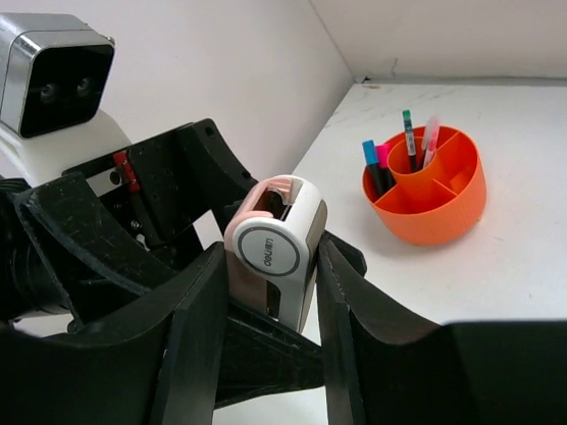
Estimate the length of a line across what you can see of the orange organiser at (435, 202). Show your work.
True size ≈ 14.3 cm
Opposite edges: (367, 196), (483, 178)
Size in the image = √((483 - 367)² + (196 - 178)²) = 117 px
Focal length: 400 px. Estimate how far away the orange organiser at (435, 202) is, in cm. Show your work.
Distance from the camera = focal length × true size / size in the image = 400 × 14.3 / 117 = 48.9 cm
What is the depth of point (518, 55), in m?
0.625
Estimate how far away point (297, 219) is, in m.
0.127
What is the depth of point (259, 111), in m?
0.756
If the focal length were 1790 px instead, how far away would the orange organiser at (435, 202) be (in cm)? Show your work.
Distance from the camera = focal length × true size / size in the image = 1790 × 14.3 / 117 = 218.8 cm
